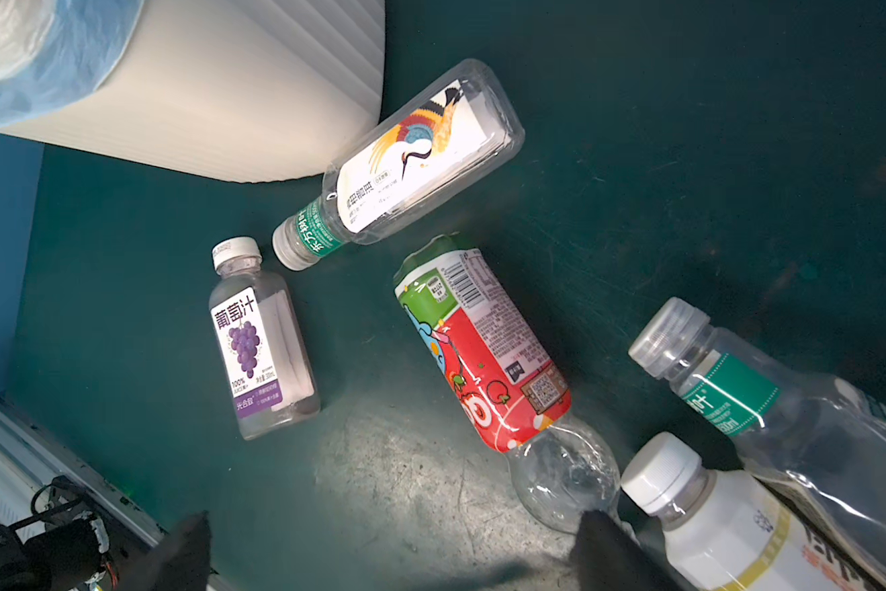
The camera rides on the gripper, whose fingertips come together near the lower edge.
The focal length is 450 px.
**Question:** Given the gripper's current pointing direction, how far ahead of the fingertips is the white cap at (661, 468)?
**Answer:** About 11.2 centimetres

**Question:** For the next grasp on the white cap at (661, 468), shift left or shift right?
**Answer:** Right

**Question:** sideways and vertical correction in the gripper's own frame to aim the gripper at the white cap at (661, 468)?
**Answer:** 14.6 centimetres right and 9.4 centimetres down

